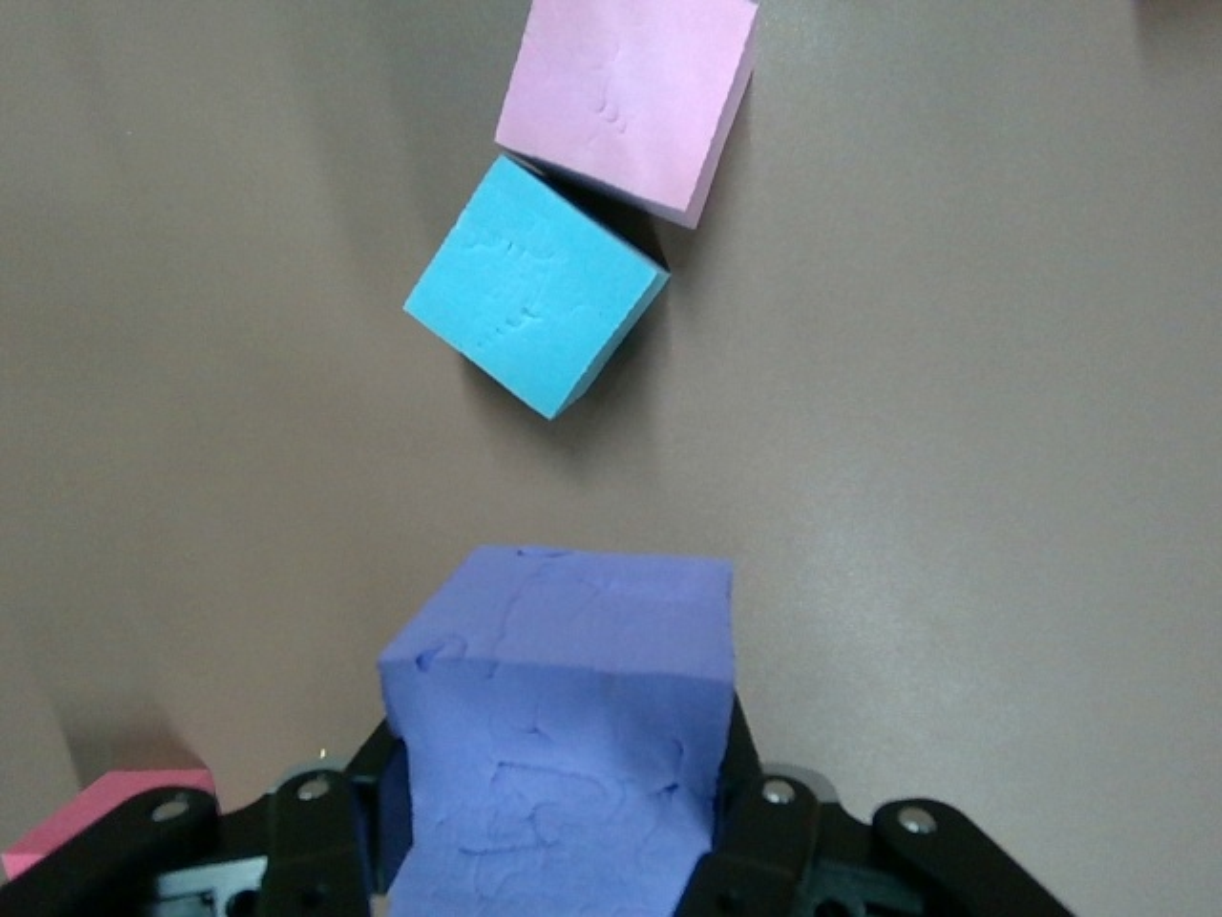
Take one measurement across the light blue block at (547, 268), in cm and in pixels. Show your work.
True span ~ 5.8 cm
Edges: (477, 365), (586, 215)
Apparent span = sqrt((586 - 477)**2 + (365 - 215)**2) = 185 px
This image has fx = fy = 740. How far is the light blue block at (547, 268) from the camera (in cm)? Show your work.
Depth = focal length * true span / apparent span = 740 * 5.8 / 185 = 23.2 cm
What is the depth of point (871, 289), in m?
0.274
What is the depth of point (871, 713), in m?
0.313
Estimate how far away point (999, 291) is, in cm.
26.8
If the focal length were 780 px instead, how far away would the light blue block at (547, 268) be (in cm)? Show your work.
Depth = focal length * true span / apparent span = 780 * 5.8 / 185 = 24.5 cm
